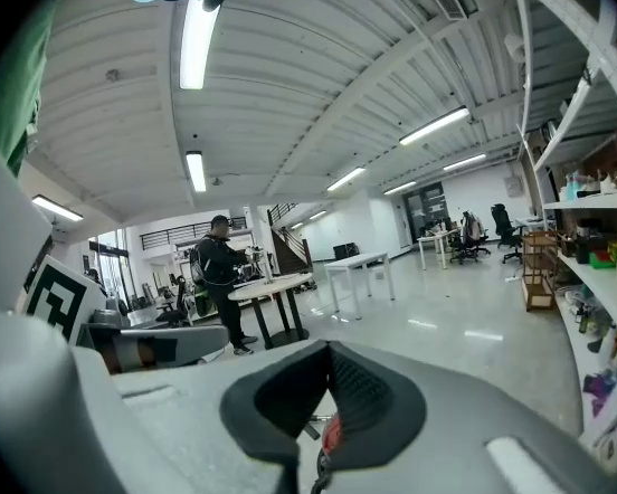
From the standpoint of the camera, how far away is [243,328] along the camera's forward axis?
102.17 inches

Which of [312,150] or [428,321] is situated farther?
[312,150]

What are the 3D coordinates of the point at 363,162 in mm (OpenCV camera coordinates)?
(1312, -2095, 3778)

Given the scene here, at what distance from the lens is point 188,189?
2867 millimetres

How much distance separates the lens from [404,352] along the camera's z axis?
1.127m

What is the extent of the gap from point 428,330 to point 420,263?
3.404 metres

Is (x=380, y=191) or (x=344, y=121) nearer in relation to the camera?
(x=344, y=121)

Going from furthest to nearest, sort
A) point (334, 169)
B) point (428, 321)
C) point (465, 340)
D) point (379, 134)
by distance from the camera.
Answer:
point (334, 169) → point (379, 134) → point (428, 321) → point (465, 340)

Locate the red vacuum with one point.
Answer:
(329, 428)

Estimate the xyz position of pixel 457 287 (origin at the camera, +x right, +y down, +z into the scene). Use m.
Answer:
(2.221, 0.591, 1.908)

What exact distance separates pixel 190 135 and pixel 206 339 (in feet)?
9.153

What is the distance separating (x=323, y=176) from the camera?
13.701 ft

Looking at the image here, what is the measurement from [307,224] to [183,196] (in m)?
3.786

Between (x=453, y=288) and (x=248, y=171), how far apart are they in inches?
168.29

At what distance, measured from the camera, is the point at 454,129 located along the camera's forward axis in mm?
2302

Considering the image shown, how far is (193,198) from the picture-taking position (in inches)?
140.26

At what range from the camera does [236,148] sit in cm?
246.1

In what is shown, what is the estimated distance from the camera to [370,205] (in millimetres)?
4803
